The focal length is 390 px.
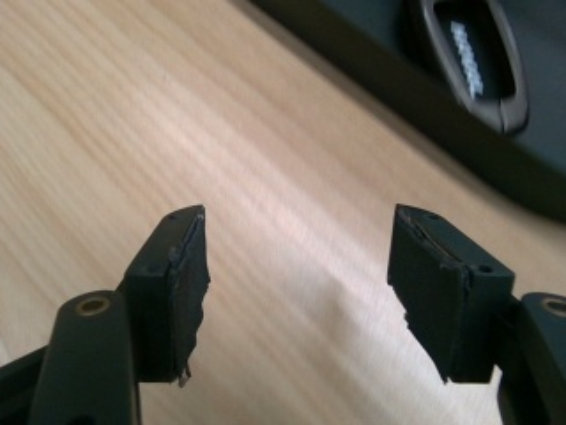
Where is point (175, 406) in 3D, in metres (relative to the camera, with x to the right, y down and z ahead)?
(-0.037, 0.068, 0.132)

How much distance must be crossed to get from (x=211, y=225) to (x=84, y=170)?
0.201 ft

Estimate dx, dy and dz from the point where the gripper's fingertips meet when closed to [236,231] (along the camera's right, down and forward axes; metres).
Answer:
(-0.023, 0.001, 0.041)

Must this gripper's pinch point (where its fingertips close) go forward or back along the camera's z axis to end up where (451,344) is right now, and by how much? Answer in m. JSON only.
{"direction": "back", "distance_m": 0.039}

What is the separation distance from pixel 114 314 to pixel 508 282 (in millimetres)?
68

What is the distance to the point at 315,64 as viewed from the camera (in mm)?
183

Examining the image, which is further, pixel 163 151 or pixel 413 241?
pixel 163 151

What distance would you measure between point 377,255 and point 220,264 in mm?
62

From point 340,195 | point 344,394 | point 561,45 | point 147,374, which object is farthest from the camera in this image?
point 561,45

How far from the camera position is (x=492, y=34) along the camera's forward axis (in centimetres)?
17.0

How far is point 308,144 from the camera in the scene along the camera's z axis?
6.62 inches

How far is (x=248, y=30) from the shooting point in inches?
7.42

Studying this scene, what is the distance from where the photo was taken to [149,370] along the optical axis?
2.81 inches

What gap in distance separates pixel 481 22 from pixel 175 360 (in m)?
0.187

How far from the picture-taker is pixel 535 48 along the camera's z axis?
18.8 centimetres

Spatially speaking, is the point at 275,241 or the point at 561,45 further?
the point at 561,45

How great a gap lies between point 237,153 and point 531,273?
12.6cm

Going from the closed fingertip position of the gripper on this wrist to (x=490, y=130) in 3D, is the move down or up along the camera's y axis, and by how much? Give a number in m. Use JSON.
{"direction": "up", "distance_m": 0.036}

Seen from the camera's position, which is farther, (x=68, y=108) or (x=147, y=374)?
(x=68, y=108)

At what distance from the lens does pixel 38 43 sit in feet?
0.600

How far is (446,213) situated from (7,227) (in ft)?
0.588

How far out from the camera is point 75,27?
187mm

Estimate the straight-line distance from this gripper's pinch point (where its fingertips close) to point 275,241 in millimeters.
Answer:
41

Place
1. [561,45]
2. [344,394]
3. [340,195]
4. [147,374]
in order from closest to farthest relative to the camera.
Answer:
[147,374], [344,394], [340,195], [561,45]

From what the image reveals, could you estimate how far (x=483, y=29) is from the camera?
17.3cm

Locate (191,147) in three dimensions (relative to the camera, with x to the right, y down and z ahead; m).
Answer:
(-0.040, -0.028, 0.166)

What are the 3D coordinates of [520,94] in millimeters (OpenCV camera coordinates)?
(97, -48, 160)
